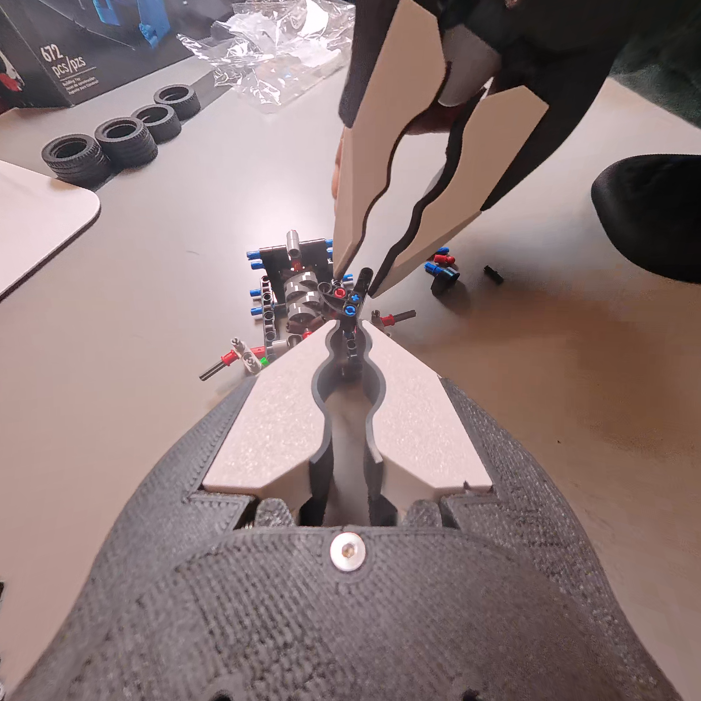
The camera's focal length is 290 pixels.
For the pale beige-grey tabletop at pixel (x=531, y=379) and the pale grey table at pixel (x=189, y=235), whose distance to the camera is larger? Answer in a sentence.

It's the pale grey table.

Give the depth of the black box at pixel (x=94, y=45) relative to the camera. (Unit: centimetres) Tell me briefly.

31.2 cm or so.

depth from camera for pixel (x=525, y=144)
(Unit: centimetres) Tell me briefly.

11.8 cm, roughly.

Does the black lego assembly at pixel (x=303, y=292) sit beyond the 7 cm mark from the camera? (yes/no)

yes

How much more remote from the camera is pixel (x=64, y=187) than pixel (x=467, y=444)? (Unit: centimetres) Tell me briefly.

by 18.4 cm

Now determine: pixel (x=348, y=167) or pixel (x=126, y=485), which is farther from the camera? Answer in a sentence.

Pixel (x=126, y=485) is more distant.

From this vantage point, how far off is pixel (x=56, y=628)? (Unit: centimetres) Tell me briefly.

12.8 cm, roughly.

